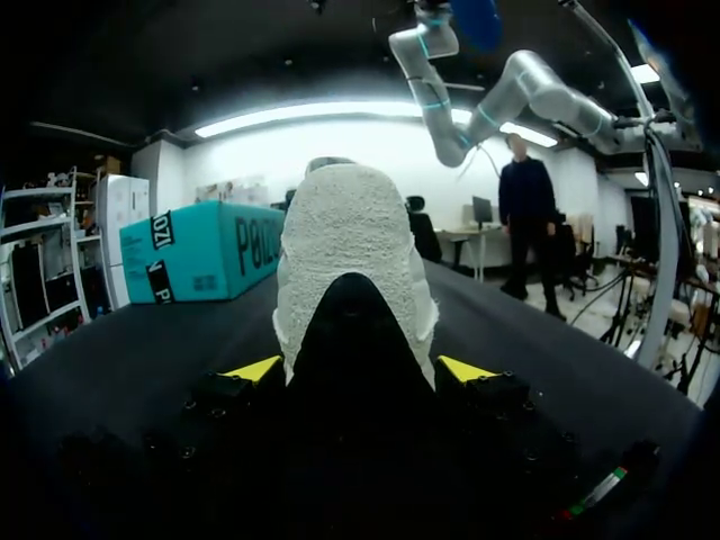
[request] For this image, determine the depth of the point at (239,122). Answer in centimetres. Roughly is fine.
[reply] 240 centimetres.
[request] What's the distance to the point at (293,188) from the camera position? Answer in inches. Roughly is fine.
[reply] 114 inches.
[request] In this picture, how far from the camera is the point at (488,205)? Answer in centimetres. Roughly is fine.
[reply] 300 centimetres.
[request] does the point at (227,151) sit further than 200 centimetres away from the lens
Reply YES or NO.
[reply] YES.
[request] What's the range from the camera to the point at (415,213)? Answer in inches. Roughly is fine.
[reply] 79 inches.
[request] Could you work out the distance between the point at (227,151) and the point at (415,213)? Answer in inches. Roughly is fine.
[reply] 118 inches.
